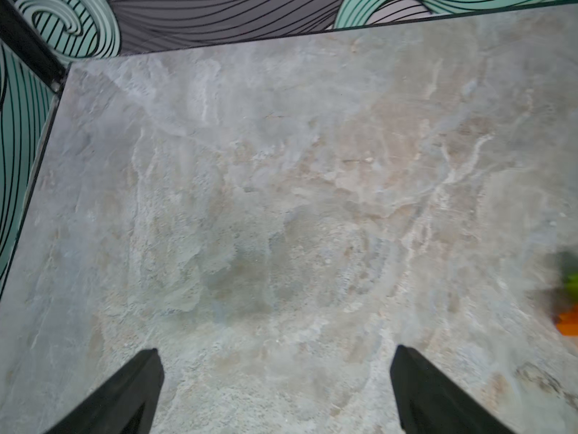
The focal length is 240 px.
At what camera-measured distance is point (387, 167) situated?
280 mm

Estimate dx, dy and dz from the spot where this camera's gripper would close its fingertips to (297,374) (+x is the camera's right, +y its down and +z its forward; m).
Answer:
(0.012, 0.072, 0.110)

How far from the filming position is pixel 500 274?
236mm

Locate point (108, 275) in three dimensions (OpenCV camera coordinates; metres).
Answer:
(-0.183, 0.055, 0.234)

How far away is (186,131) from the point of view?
0.30 m

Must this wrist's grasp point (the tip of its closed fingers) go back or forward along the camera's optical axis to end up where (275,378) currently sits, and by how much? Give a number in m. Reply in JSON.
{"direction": "forward", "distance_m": 0.109}

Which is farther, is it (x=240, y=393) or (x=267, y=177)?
(x=267, y=177)

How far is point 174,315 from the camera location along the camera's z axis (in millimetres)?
221

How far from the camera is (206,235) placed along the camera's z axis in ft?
0.82

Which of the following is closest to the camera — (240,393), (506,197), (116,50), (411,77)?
(240,393)

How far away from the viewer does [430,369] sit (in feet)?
0.27

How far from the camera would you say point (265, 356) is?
0.21m

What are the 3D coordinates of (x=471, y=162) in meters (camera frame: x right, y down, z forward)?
(0.201, -0.056, 0.283)

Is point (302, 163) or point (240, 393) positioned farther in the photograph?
point (302, 163)

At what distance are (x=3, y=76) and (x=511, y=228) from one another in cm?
63.4

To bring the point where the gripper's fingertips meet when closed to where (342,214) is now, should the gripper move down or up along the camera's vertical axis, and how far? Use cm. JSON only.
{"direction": "up", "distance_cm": 5.4}

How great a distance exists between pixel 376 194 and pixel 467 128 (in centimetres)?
14.1

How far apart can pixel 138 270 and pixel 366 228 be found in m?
0.23

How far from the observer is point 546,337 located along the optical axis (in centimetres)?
21.7

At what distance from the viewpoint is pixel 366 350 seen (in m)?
0.21

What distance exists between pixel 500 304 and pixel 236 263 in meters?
0.24

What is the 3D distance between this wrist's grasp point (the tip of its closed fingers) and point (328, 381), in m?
0.14

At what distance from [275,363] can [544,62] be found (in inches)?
18.87

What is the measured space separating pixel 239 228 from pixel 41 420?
0.23m

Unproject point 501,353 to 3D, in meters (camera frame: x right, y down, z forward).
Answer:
(0.177, 0.106, 0.212)

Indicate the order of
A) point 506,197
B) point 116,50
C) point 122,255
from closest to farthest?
point 122,255 < point 506,197 < point 116,50
